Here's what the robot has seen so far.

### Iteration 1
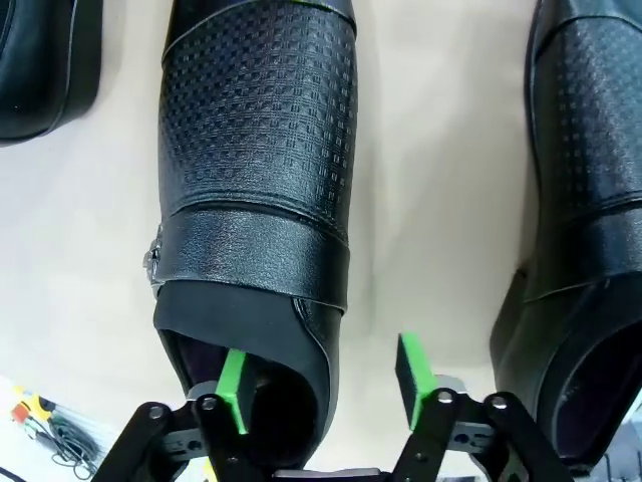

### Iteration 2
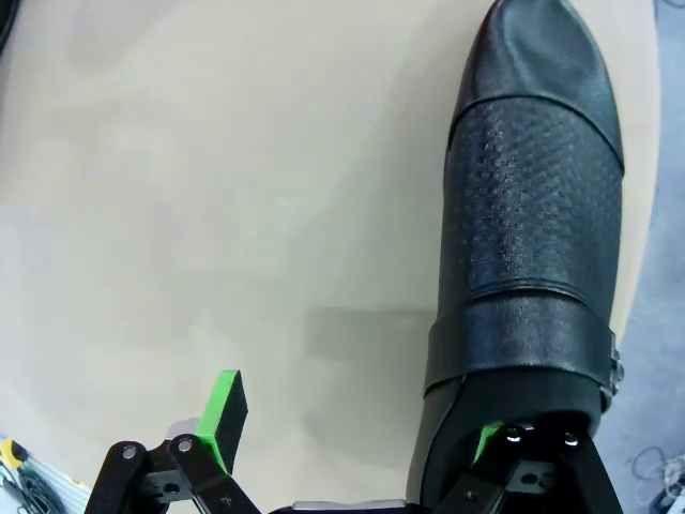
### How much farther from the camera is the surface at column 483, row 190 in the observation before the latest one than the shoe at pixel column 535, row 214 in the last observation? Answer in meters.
0.054 meters


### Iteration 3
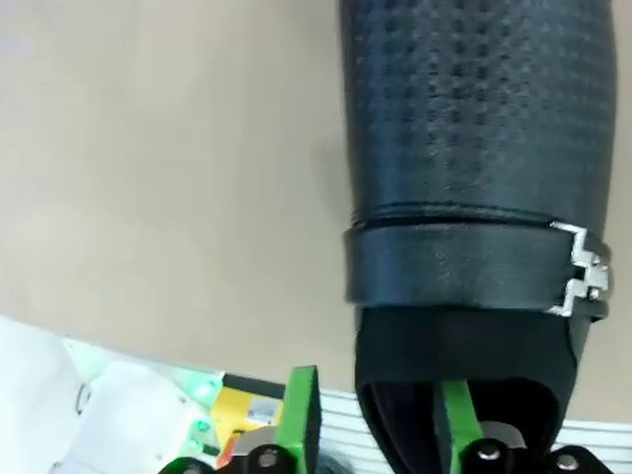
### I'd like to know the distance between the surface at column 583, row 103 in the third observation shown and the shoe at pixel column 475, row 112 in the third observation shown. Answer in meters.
0.032 meters

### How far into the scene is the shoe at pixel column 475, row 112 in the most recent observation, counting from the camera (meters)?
0.119 meters


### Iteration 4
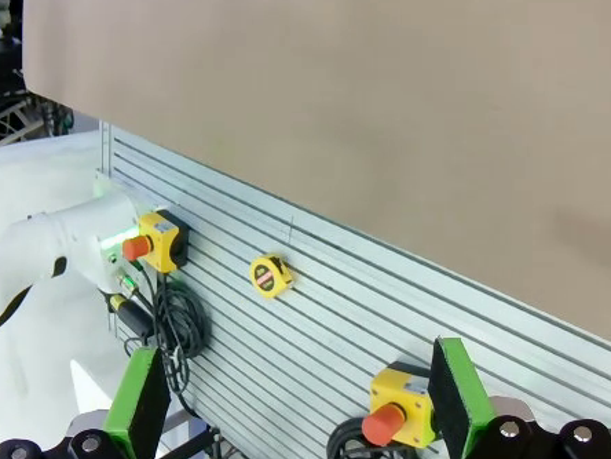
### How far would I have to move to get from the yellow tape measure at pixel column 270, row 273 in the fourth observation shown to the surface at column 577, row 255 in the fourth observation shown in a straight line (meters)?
0.449 meters

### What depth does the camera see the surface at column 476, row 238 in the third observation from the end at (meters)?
0.124 meters

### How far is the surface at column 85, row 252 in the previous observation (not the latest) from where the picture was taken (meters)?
0.296 meters

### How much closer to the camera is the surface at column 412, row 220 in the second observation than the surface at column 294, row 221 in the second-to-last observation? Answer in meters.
0.053 meters

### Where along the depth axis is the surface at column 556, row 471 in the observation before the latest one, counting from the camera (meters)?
0.089 meters

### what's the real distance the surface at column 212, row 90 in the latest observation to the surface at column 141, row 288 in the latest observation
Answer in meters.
0.534 meters

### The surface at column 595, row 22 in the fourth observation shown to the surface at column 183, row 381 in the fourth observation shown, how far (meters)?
0.898 meters

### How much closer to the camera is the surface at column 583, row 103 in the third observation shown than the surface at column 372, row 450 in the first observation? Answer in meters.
0.155 meters

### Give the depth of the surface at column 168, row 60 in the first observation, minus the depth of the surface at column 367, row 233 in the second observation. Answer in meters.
-0.059 meters

